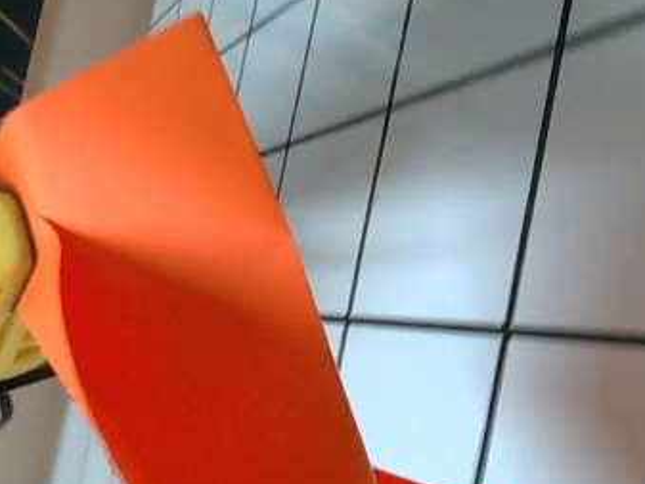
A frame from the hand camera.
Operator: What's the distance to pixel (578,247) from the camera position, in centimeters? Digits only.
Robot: 24.6
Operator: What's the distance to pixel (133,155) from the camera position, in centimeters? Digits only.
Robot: 12.9
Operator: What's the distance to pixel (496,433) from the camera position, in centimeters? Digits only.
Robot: 25.2
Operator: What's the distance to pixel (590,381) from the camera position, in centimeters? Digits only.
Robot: 22.7
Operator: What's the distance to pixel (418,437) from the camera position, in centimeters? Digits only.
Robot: 28.4
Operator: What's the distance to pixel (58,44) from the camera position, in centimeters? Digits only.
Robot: 83.2
